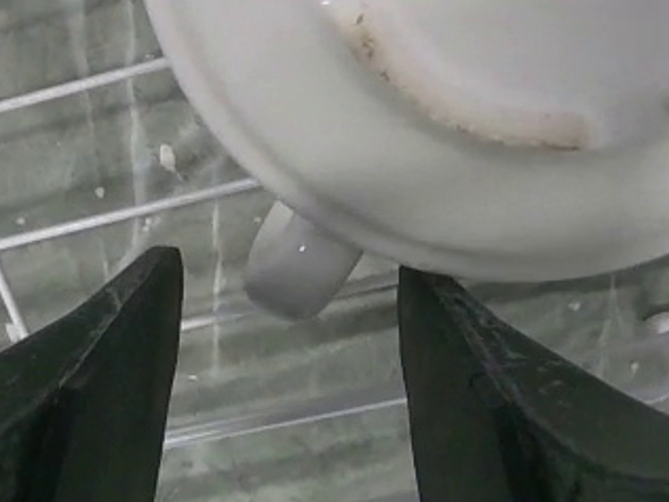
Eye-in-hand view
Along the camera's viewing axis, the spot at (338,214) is 4in out.
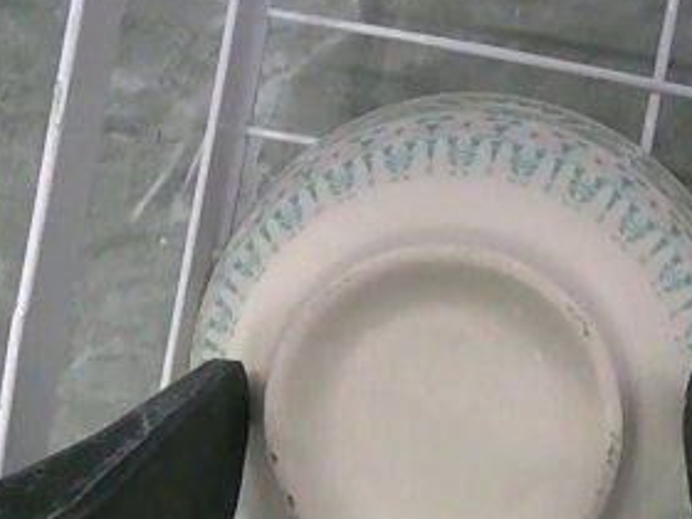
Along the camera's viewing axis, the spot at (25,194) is 11in out.
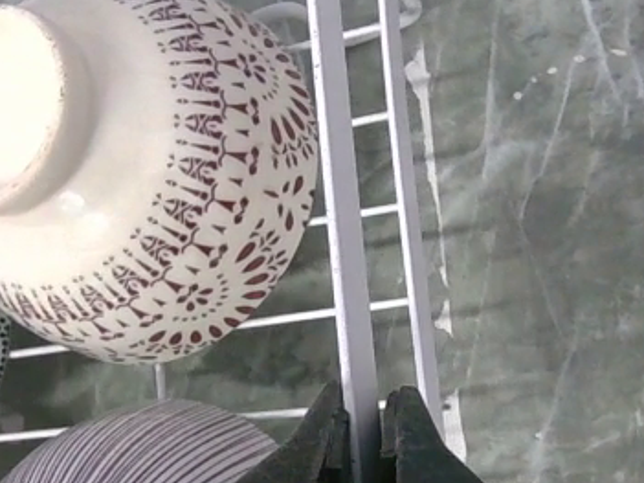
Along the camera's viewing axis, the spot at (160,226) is 7in out.
